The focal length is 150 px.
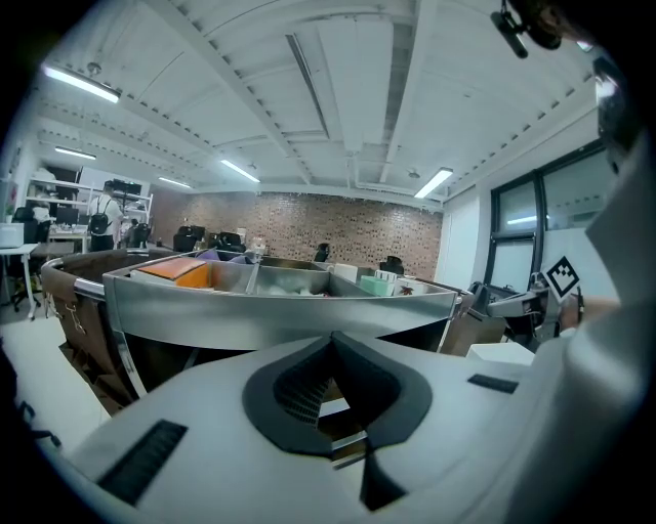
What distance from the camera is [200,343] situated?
155mm

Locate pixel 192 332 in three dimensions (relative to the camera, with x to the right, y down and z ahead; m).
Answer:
(-0.178, 0.094, 0.151)

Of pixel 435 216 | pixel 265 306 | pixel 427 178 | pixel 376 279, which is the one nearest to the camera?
pixel 265 306

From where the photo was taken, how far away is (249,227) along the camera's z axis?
4.122 metres

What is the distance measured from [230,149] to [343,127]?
261.9 cm

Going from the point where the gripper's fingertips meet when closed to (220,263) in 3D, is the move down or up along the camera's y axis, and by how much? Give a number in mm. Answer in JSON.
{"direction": "up", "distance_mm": 44}

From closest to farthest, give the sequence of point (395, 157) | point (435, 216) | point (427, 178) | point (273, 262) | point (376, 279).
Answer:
point (376, 279) → point (273, 262) → point (395, 157) → point (427, 178) → point (435, 216)

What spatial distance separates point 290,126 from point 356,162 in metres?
1.186

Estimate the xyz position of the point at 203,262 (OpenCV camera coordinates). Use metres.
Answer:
(-0.293, 0.006, 0.303)

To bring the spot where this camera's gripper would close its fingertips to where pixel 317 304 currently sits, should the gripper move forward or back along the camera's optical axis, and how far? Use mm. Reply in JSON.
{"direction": "forward", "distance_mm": 109}

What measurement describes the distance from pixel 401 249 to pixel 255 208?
405.9 centimetres

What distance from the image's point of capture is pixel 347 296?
1.165 feet

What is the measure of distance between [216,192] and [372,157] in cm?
491.2

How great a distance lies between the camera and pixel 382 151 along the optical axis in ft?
7.295

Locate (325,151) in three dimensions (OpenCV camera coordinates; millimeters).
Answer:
(-75, -2007, 2526)

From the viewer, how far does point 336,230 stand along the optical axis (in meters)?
3.736

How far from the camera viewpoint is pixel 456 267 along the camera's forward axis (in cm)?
253.0

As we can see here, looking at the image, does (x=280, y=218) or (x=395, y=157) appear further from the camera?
(x=280, y=218)

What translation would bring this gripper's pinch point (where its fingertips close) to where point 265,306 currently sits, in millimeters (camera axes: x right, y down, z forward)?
(-92, 8, 81)

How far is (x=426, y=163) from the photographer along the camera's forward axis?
2.197 meters

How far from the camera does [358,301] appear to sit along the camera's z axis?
247 millimetres

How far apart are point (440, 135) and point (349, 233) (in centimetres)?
265.7

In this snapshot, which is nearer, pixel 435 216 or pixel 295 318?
pixel 295 318

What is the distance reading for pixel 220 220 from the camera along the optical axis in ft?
14.029

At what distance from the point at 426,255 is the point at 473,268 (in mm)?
1425

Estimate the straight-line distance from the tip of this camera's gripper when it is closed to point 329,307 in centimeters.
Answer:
12.0
